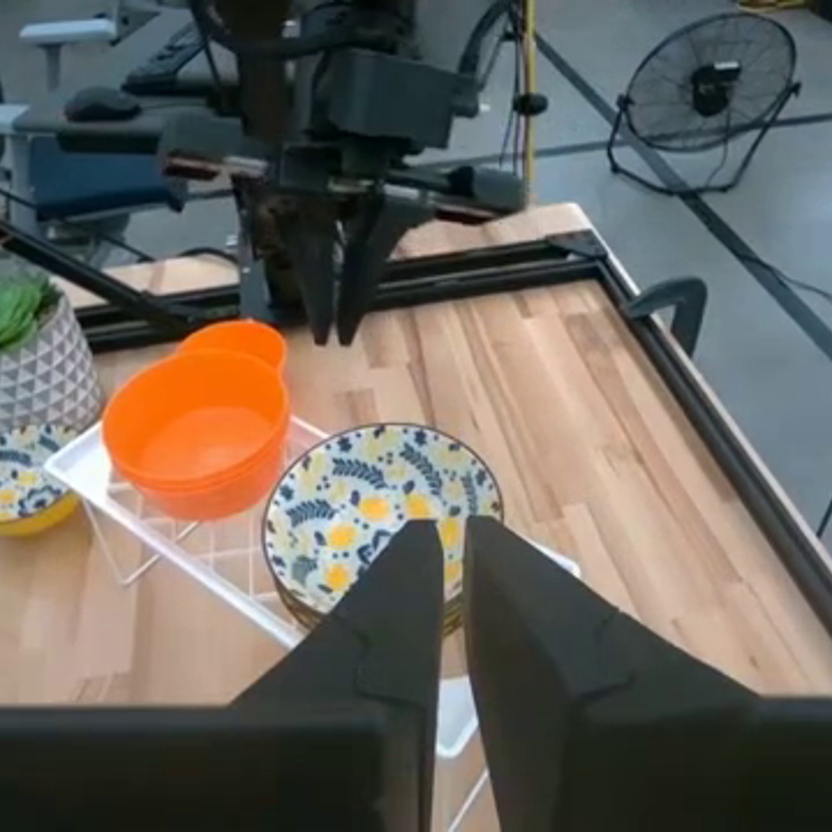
my fingertips and the top patterned bowl @ (391,474), less than 13cm apart? (Y/N) -> N
In the direction the gripper is pointing, how far off is the plain orange mini bowl @ (195,419)? -> about 39.8cm
Left or right: where is the plain orange mini bowl @ (195,419) relative to the jaws? -> left
